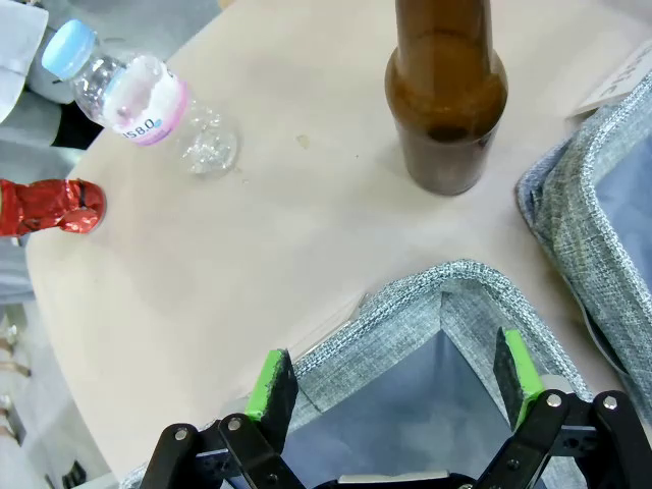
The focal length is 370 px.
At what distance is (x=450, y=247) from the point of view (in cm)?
23.6

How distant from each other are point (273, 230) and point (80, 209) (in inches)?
8.00

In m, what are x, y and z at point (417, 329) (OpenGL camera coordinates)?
(0.056, -0.049, -0.222)

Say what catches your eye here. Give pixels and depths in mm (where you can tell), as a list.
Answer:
- small clear bottle [139, 97]
- red crushed can [45, 206]: 268 mm
- Bottle basket [408, 303]: 168 mm

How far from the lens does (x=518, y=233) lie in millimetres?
224

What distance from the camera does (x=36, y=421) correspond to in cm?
125.5

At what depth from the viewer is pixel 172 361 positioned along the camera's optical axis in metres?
0.29

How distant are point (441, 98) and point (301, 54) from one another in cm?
19.4

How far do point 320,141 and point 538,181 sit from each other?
160 millimetres

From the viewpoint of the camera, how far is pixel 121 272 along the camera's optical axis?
316 mm

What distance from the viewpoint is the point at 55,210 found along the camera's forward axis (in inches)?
10.98

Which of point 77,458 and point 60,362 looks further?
point 77,458

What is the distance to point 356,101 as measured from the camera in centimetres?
26.5

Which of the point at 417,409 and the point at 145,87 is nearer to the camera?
the point at 145,87

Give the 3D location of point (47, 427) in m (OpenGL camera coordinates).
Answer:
(-1.314, -0.832, -1.222)

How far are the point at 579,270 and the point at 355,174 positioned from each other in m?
0.16

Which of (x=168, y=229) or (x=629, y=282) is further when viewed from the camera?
(x=168, y=229)

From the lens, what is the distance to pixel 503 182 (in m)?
0.23
